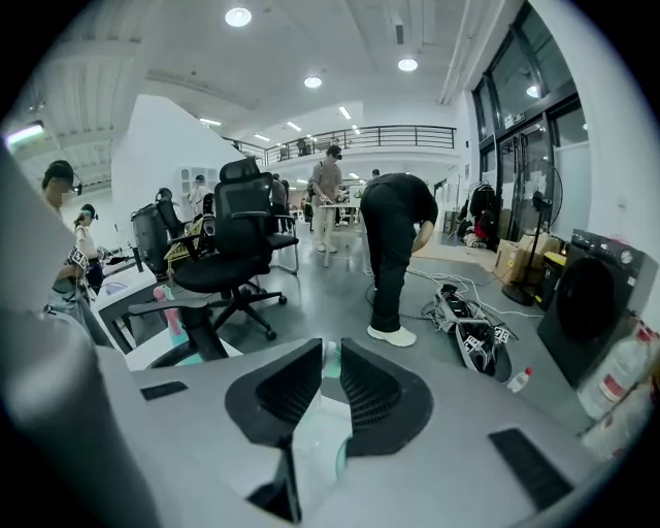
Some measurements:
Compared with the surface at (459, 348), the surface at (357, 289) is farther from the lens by 0.7m.
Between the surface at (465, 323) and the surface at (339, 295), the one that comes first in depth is the surface at (465, 323).
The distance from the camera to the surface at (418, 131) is 3.8m.
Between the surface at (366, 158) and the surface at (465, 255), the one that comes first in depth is the surface at (465, 255).
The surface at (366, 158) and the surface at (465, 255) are 4.3m apart.
